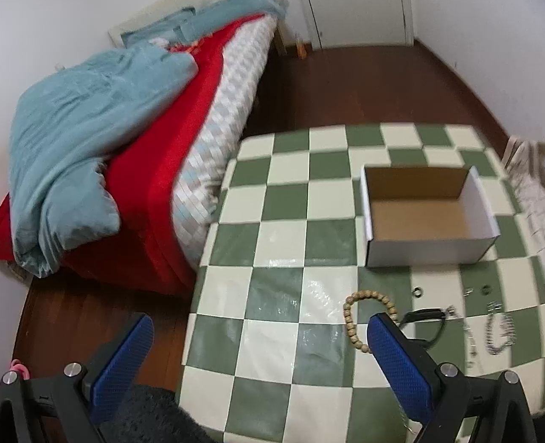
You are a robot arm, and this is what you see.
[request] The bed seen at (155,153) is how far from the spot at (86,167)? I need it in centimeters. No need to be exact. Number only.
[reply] 17
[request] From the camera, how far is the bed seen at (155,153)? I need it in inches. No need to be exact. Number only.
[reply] 22
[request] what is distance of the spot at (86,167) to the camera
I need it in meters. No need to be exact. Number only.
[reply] 0.48
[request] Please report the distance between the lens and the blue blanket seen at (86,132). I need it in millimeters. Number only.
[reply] 536
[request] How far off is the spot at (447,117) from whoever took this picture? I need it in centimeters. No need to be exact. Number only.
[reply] 109
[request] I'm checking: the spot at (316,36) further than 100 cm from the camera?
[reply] yes
